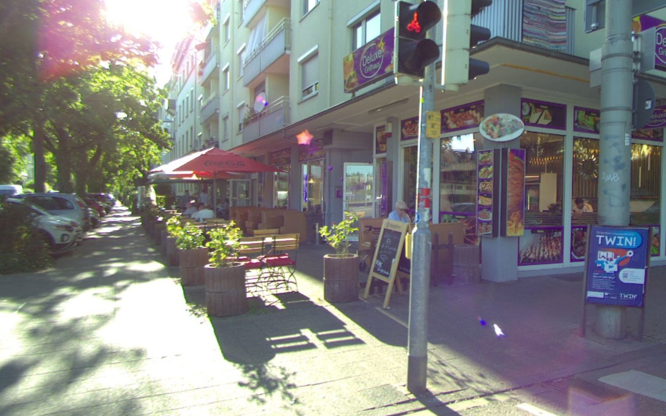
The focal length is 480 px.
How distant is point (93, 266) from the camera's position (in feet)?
35.0

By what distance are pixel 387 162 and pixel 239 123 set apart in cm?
1638

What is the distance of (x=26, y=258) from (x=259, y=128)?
11.6m

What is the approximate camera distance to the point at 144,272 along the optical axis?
9.85 meters

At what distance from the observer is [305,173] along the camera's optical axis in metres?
17.2

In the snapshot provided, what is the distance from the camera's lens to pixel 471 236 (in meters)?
8.60

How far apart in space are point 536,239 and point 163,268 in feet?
24.2

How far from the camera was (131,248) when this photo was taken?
14.3 m

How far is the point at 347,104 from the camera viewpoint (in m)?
9.99

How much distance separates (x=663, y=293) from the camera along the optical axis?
22.6 ft

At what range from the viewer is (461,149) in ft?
38.9

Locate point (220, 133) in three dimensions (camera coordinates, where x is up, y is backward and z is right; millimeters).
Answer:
(4374, -29767, -6739)

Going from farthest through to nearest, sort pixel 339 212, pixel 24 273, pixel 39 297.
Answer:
pixel 339 212 > pixel 24 273 > pixel 39 297

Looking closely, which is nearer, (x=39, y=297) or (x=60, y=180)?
(x=39, y=297)

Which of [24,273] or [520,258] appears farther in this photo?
[24,273]

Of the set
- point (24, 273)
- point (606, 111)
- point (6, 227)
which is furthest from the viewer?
point (6, 227)

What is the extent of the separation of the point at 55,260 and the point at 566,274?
1087 cm

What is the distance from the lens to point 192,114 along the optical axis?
135ft

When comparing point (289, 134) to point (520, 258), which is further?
point (289, 134)

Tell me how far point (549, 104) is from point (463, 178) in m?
3.81

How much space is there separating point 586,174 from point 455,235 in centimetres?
4925

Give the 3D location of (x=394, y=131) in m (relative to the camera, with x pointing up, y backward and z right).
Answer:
(1.68, -10.90, 1.41)

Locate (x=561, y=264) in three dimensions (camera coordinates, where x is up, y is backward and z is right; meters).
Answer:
(-1.00, -8.49, 4.19)
